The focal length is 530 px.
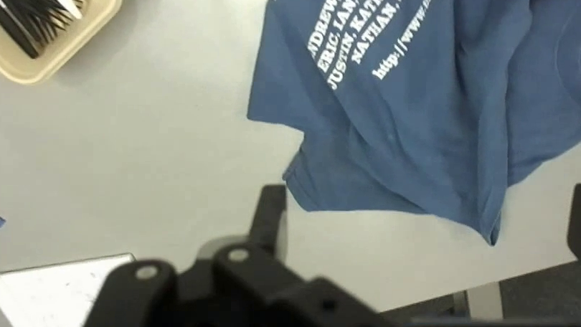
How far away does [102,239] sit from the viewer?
2.117 ft

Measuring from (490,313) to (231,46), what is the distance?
498 mm

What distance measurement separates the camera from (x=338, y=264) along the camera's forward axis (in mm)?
617

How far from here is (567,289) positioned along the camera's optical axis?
4.772 ft

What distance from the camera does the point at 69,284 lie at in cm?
69.3

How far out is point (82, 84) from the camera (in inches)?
20.96

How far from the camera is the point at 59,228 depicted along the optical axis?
2.114 feet

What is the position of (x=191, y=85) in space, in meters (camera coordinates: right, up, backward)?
(-0.096, 0.076, -0.517)

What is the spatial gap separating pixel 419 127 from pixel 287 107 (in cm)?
12.8

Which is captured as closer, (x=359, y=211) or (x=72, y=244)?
(x=359, y=211)

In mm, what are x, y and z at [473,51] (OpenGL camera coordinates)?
(161, 99, -450)

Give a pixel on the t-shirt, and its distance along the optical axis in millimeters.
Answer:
(394, 112), 490 millimeters

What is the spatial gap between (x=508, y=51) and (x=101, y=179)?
440 millimetres

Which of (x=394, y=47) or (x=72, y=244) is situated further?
(x=72, y=244)

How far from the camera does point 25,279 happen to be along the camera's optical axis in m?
0.699

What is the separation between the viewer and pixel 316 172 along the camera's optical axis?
542 millimetres

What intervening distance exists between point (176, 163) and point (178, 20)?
6.29 inches

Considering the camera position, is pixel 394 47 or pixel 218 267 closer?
pixel 218 267
